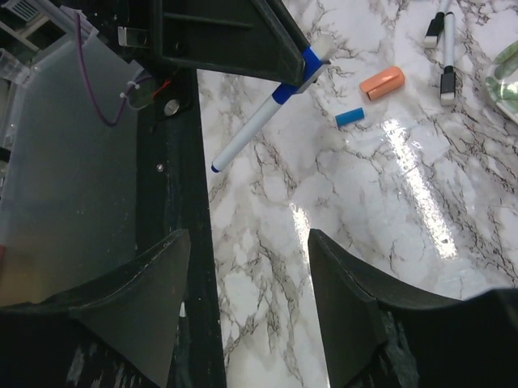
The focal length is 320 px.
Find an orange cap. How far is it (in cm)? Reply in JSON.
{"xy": [389, 80], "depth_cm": 33.3}
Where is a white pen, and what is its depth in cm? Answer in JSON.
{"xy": [317, 56], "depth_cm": 15.2}
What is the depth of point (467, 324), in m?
0.039
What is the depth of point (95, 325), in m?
0.065
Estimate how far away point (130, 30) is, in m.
0.164
